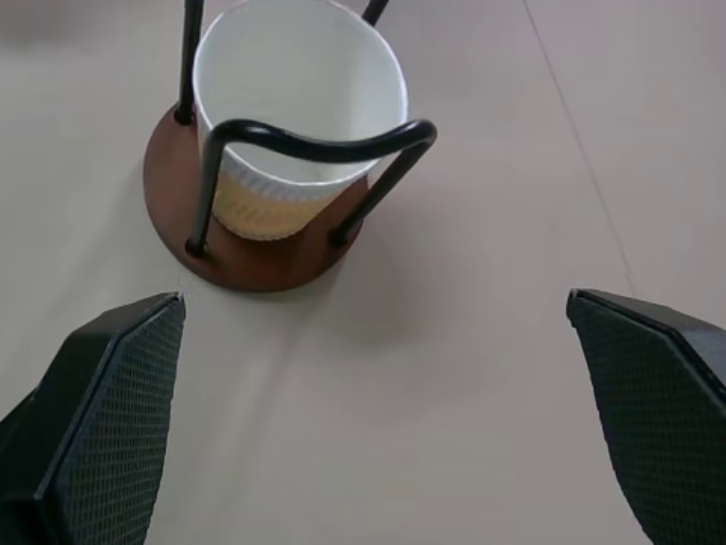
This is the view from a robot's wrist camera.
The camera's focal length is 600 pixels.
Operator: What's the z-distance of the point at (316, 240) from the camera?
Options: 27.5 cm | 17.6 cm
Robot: 27.5 cm
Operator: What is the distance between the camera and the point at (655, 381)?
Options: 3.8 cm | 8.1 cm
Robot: 8.1 cm
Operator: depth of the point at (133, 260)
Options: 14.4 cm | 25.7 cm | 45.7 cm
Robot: 25.7 cm
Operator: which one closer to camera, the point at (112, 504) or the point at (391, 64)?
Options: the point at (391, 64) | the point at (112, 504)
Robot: the point at (112, 504)
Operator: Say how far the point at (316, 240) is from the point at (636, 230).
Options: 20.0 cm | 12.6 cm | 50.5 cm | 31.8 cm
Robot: 20.0 cm
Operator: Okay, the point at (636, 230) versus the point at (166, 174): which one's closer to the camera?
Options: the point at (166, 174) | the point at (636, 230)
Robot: the point at (166, 174)
